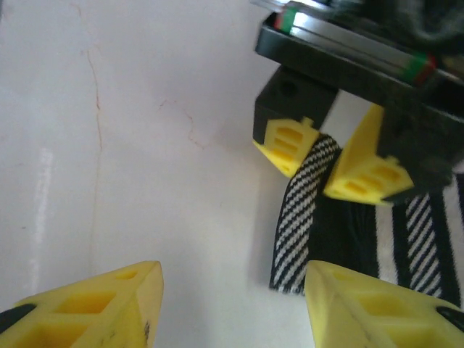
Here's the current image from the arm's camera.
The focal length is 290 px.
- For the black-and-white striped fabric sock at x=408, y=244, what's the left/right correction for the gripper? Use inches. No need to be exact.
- Looks like 4 inches to the right.
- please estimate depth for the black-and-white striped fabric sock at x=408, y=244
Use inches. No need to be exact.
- The black-and-white striped fabric sock at x=408, y=244 sits about 7 inches away.
